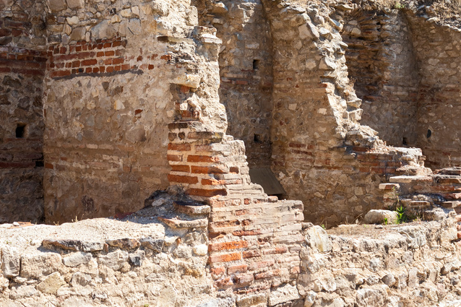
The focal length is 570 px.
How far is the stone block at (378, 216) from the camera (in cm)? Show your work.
Endpoints: (364, 216), (397, 216)
True size ≈ 37.3 cm
Size in pixels = 397 − 364 = 33 px
Depth = focal length × true size ÷ size in pixels = 570 × 37.3 ÷ 33 = 644.3 cm
